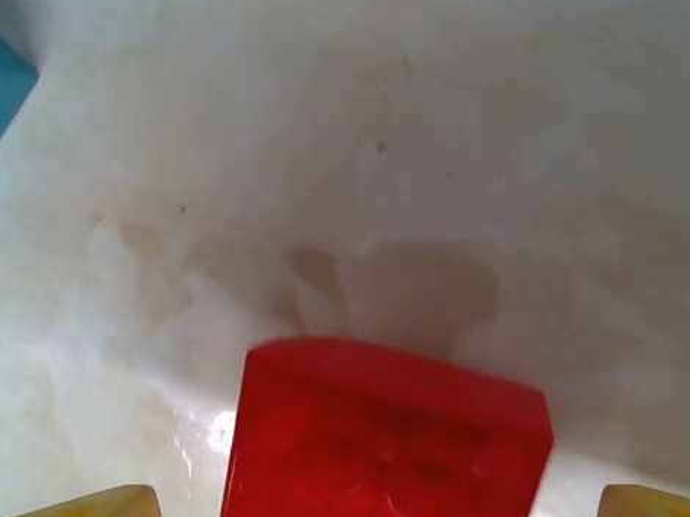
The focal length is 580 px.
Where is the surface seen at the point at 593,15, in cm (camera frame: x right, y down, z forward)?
(4.0, -3.9, 9.2)

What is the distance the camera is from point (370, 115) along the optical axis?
10.3cm

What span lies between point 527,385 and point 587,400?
0.43 inches

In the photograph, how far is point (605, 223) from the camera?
0.096 m

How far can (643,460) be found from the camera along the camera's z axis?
0.099m

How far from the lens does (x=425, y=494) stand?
8.6 cm

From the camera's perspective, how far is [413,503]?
0.283 ft

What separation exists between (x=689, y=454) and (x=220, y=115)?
0.344 ft

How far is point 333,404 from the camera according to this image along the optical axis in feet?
0.290

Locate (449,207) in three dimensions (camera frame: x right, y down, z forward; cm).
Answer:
(1.9, -0.9, 10.2)

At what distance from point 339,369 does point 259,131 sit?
47mm

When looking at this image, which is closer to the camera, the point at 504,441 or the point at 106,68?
the point at 504,441

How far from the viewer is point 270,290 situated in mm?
113

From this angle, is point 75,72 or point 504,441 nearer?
point 504,441

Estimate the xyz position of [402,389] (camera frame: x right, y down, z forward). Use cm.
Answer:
(0.9, 2.0, 8.7)

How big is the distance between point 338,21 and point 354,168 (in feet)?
0.083

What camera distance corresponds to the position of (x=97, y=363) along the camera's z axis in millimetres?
125

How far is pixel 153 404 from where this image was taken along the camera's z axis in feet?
0.404

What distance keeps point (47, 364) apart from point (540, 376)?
4.11 inches

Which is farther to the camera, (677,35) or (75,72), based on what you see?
(75,72)
